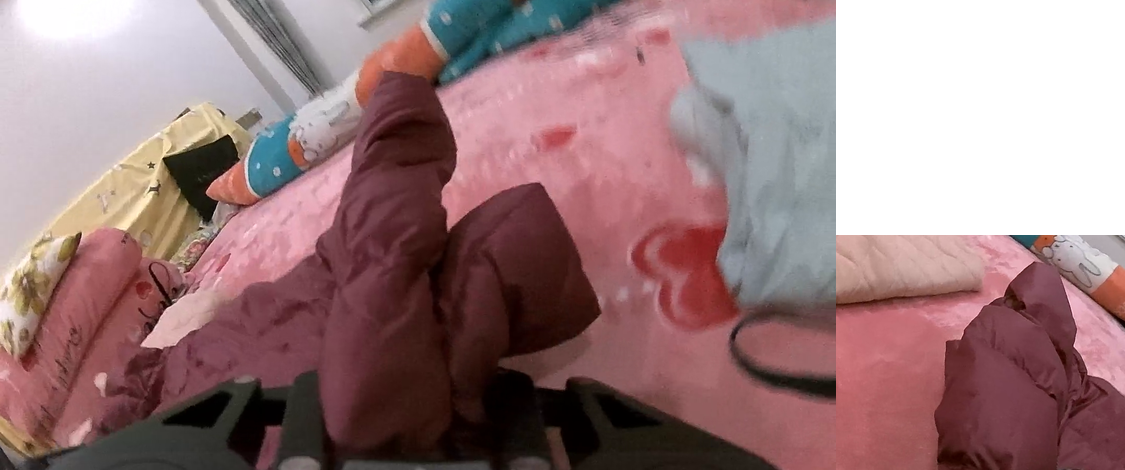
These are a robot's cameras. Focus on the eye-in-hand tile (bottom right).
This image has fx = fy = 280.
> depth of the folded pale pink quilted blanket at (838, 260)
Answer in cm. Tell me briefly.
The folded pale pink quilted blanket at (838, 260) sits about 22.7 cm away.
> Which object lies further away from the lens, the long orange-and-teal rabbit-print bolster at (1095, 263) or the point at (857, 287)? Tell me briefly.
The long orange-and-teal rabbit-print bolster at (1095, 263) is more distant.
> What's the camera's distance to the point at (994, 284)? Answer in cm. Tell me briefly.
Somewhere near 49.0 cm.
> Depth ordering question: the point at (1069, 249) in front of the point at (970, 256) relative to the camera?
nope
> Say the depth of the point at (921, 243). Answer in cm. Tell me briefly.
Roughly 34.9 cm.
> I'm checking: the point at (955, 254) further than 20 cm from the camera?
yep
